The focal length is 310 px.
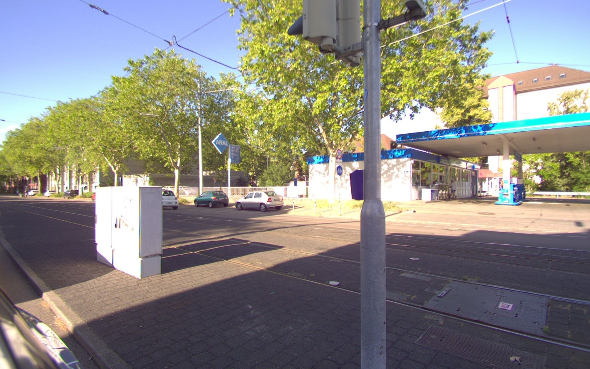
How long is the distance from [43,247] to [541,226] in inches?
641

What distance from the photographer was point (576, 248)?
265 inches

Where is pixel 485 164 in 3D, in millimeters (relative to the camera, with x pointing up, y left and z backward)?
(3319, -35721, -56136)

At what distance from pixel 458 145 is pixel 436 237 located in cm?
1981

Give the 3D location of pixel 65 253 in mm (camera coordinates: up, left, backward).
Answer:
(-1476, 4862, -6624)

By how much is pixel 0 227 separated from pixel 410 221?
1745cm

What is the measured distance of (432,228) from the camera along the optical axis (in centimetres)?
1143

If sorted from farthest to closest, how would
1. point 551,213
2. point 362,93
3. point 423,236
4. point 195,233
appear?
point 551,213 > point 195,233 > point 423,236 > point 362,93

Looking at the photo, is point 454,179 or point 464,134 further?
point 454,179

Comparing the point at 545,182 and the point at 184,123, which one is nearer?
the point at 184,123

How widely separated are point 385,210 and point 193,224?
37.2ft

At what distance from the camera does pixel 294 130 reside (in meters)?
22.7

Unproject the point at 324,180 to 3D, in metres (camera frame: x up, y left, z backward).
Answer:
(0.23, -3.14, -27.82)

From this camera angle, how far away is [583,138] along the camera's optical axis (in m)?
21.8

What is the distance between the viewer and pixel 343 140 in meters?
21.8

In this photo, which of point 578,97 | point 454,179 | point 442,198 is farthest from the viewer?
point 578,97

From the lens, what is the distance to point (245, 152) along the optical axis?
61.2m

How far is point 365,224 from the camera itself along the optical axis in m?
12.7

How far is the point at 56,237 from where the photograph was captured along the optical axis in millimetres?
9122

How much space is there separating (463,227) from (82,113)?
44367 millimetres

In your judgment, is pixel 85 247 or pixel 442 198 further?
pixel 442 198

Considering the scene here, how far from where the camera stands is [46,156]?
58.2 metres

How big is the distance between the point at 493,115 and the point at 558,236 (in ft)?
163
